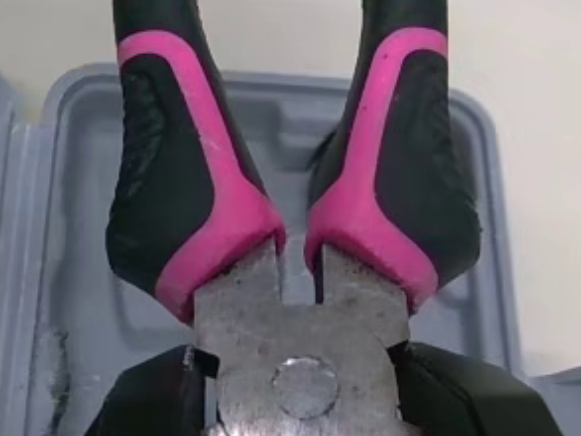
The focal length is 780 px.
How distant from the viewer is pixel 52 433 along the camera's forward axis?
0.172 metres

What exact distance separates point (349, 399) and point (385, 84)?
4.1 centimetres

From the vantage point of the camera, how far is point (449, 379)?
0.079 metres

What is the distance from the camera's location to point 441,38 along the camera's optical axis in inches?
4.18

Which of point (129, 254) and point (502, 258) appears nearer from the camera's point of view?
point (129, 254)

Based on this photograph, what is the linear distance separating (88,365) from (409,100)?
11.6 centimetres

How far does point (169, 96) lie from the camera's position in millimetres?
98

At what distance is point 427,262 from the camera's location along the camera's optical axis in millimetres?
93

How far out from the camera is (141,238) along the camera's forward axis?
9.0 cm

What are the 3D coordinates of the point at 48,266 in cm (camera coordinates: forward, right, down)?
(18.5, -5.9, 1.2)

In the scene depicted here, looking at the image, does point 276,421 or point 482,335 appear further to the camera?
point 482,335

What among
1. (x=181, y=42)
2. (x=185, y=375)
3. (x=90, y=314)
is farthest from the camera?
(x=90, y=314)

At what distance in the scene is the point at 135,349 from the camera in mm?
186

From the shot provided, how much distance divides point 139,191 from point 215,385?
2.5 centimetres

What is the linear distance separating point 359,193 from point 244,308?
0.063 feet

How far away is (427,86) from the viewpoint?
10.2 centimetres

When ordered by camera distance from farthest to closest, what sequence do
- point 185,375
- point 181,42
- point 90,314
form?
point 90,314 > point 181,42 > point 185,375

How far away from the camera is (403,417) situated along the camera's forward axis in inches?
3.46

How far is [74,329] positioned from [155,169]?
10.5cm

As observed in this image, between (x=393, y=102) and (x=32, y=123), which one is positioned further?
(x=32, y=123)

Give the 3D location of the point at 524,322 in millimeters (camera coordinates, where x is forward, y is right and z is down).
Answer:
(211, 63, 28)

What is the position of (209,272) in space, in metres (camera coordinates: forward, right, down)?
(0.088, -0.009, 0.006)
